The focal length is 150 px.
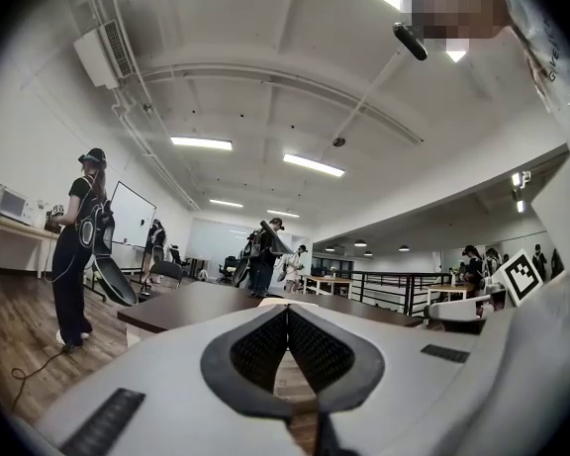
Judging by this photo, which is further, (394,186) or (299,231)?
(299,231)

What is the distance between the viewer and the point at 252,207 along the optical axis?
621.8cm

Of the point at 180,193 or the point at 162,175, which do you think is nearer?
the point at 162,175

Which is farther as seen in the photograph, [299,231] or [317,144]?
[299,231]

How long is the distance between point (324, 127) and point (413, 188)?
211.5cm

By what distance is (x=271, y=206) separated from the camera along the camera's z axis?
6.321 meters

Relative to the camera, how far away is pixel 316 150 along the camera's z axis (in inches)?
130.53

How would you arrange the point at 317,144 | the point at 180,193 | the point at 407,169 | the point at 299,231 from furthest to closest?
the point at 299,231
the point at 180,193
the point at 317,144
the point at 407,169

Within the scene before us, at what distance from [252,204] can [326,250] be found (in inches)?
146.00

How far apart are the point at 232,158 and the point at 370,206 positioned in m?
3.991

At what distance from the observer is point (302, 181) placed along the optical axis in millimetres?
4659

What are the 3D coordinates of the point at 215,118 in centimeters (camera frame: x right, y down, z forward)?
(-149.0, -235.3, 261.0)

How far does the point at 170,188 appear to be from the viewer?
162.25 inches

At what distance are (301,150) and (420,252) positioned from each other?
6901 mm

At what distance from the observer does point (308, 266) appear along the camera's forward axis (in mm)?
6008

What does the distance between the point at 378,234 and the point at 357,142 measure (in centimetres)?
470.9

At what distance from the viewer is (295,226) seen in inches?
255.64

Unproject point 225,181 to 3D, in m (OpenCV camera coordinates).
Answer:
(-2.222, -1.732, 5.215)

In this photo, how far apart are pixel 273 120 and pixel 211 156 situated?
2303 mm

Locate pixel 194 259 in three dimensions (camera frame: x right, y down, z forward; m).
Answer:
(-3.316, 1.160, 4.945)

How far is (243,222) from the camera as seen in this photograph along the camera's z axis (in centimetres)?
597.9

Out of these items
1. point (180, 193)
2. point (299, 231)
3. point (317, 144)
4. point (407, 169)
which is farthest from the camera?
point (299, 231)

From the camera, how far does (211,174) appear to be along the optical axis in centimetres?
483.4
